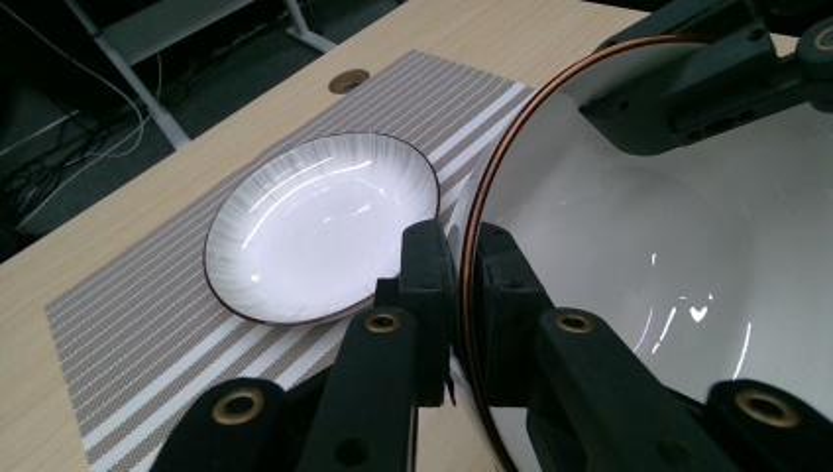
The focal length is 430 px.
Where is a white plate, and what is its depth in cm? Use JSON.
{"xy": [313, 219], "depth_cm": 34.8}
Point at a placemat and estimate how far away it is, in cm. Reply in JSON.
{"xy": [152, 341], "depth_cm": 31.5}
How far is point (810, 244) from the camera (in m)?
0.129
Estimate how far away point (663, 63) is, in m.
0.101
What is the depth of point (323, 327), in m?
0.291
